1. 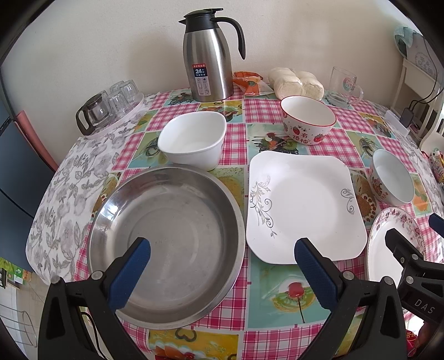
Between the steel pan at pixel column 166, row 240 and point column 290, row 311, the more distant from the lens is the steel pan at pixel column 166, row 240.
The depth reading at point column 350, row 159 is 0.27 m.
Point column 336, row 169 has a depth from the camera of 0.23 m.
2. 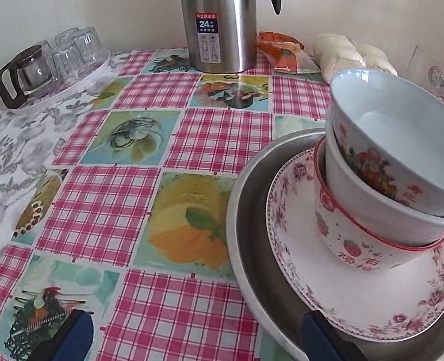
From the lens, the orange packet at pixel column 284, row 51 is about 0.44 m away.
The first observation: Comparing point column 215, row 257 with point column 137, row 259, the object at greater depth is point column 215, row 257.
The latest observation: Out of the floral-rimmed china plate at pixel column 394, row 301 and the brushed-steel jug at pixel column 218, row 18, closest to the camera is the floral-rimmed china plate.
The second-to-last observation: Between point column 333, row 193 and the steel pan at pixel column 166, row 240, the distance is 0.26 m.
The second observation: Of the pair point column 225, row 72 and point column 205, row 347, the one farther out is point column 225, row 72.
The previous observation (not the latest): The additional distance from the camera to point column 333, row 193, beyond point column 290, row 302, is 0.07 m.
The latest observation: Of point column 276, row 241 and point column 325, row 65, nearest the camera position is point column 276, row 241.
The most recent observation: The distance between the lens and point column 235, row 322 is 0.19 m.
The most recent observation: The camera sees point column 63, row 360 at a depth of 0.06 m.
